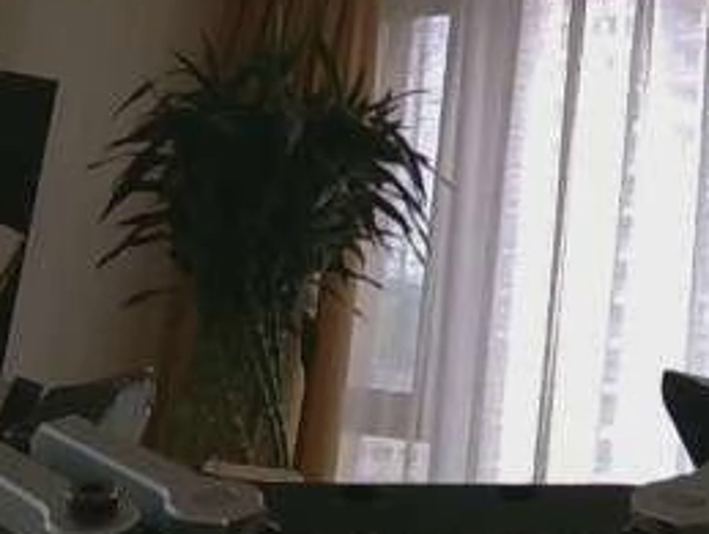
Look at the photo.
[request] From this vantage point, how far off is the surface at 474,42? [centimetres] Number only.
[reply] 295
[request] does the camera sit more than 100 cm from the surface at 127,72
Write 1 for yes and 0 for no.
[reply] 1
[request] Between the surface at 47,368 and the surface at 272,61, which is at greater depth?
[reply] surface at 47,368
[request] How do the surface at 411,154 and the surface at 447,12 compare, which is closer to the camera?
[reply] surface at 411,154
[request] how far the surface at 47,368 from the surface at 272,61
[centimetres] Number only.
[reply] 104
